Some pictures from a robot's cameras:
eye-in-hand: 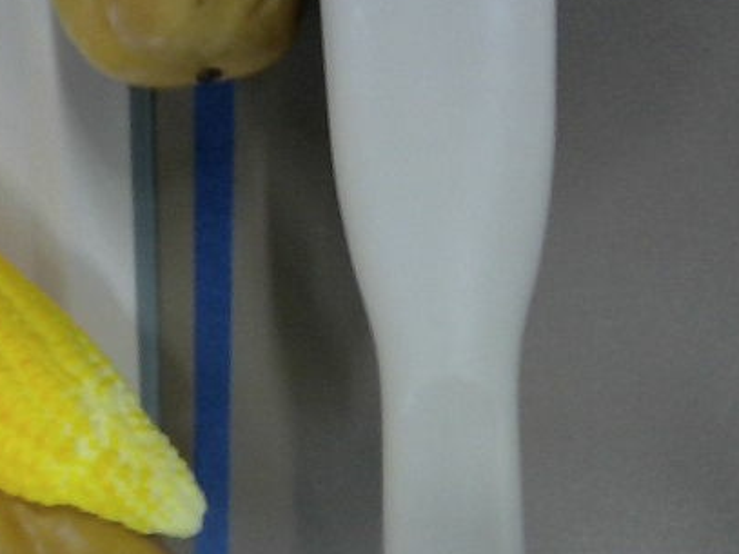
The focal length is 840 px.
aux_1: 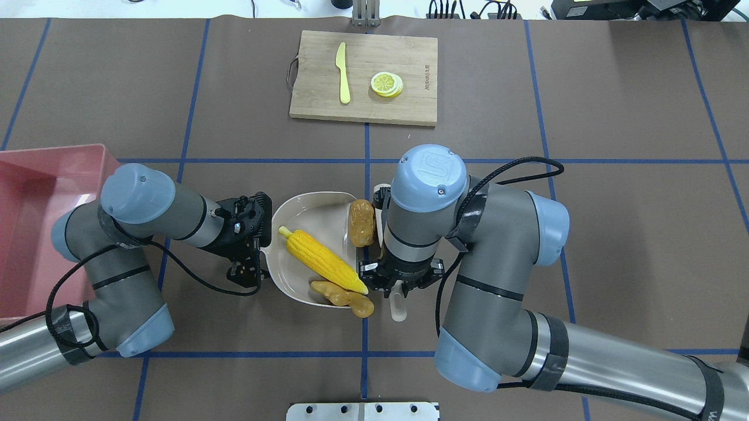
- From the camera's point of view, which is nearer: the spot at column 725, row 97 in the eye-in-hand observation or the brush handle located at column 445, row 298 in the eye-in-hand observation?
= brush handle located at column 445, row 298 in the eye-in-hand observation
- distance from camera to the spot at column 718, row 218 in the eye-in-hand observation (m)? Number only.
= 0.204
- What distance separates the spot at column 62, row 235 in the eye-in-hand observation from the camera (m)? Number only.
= 0.219
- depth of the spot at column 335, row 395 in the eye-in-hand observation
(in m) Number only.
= 0.225
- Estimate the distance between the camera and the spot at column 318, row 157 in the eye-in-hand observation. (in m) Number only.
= 0.209
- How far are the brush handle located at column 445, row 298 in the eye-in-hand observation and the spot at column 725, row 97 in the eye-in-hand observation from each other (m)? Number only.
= 0.113
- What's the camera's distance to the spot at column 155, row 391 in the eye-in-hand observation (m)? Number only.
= 0.228
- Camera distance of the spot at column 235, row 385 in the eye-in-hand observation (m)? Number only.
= 0.227
